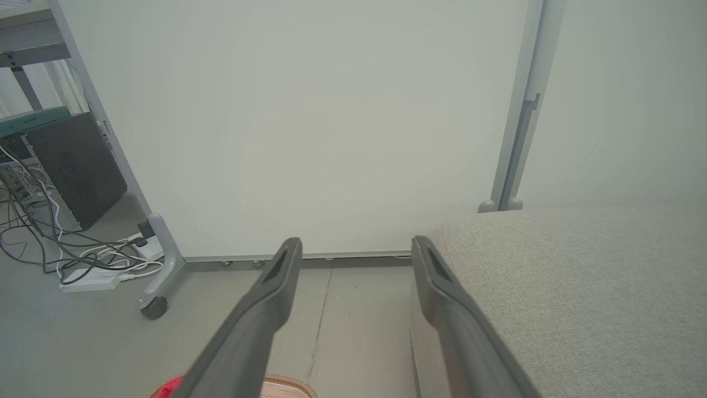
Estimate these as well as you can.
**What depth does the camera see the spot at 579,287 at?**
289 mm

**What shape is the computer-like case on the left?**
It is a rectangular box.

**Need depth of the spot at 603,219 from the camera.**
403 mm

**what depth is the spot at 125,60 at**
570 mm

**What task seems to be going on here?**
Unclear; the gripper isn't holding anything

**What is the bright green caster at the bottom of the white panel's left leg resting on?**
The floor, but the caster is black

